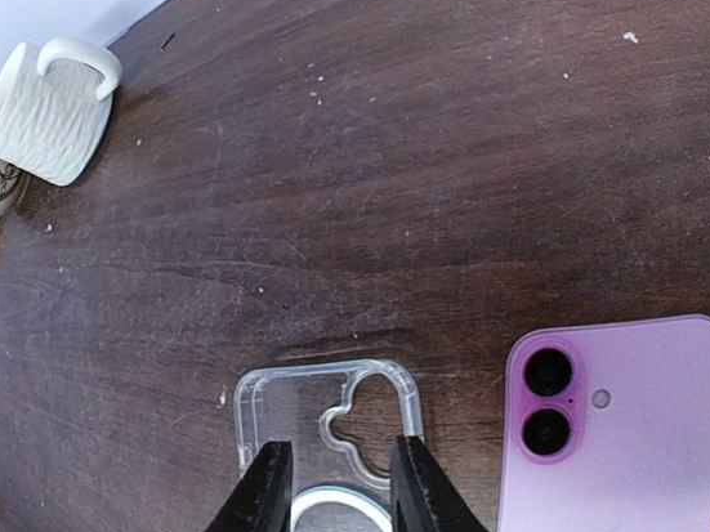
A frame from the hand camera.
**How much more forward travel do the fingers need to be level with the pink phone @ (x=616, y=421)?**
5 mm along the approach axis.

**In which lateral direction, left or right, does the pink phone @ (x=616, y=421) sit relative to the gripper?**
Right, I think.

